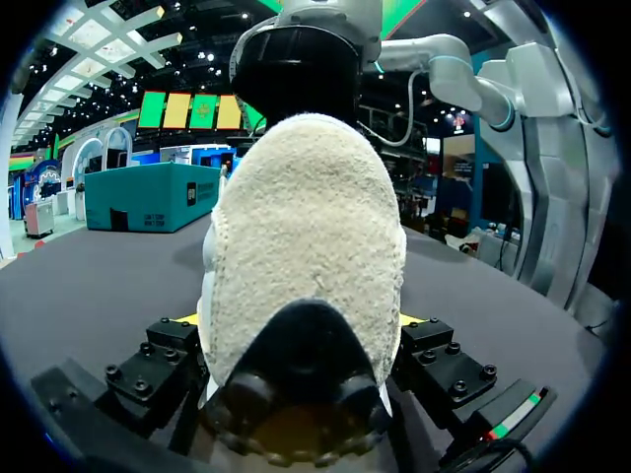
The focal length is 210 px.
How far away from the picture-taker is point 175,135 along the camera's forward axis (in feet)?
13.378

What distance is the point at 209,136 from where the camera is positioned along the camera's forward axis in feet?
14.326

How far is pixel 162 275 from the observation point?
0.645 feet

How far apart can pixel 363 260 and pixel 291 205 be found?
0.103 feet

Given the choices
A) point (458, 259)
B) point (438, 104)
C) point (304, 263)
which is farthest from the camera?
point (438, 104)

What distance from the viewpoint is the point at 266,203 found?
0.236 feet

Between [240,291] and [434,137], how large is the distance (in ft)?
16.719

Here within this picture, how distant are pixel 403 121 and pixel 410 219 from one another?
139.2 cm

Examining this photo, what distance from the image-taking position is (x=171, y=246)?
286 mm

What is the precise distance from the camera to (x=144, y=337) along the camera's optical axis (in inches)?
4.05

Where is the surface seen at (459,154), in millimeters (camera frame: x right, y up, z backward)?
(2887, 1524, -2948)

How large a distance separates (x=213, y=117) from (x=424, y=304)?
5.659m

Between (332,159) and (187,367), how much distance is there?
106 mm

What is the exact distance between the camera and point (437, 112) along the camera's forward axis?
3.463m

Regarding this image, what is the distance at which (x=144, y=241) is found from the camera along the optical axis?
292 millimetres

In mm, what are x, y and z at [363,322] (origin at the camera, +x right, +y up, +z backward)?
(19, -30, -65)

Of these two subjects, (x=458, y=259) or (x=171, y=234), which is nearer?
(x=458, y=259)

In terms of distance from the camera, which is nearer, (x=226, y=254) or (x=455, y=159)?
(x=226, y=254)

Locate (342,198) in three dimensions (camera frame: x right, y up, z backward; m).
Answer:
(0.013, 0.013, -0.074)

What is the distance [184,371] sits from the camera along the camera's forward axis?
0.205 feet

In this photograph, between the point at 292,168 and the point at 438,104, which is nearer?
the point at 292,168

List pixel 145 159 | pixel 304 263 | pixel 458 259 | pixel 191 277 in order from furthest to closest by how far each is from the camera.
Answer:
1. pixel 145 159
2. pixel 458 259
3. pixel 191 277
4. pixel 304 263

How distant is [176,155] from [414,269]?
18.347ft
